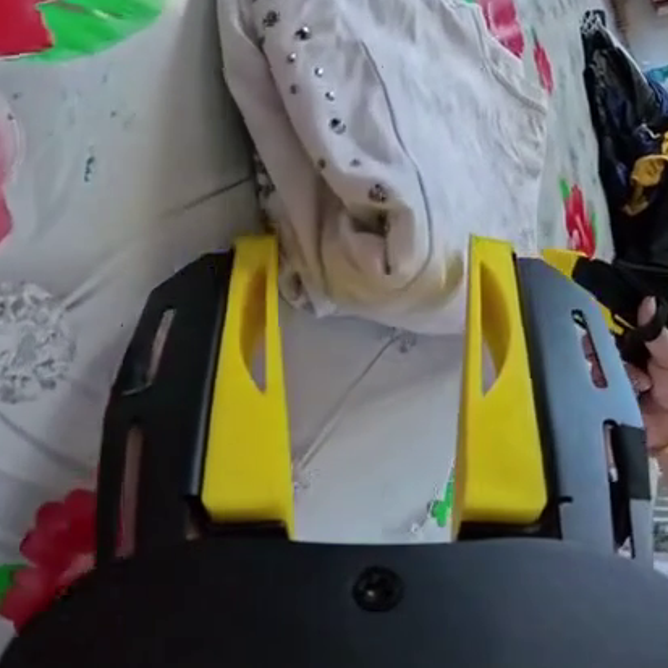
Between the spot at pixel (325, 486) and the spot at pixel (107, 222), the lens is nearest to the spot at pixel (107, 222).
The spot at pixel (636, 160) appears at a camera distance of 940 millimetres.
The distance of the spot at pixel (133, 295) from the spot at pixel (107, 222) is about 29 millimetres.
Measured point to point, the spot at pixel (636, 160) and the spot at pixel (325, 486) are 1160 millimetres apart.
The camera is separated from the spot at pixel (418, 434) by 311 millimetres.
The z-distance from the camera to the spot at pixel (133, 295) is 167 millimetres.
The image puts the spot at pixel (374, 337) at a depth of 273 millimetres.
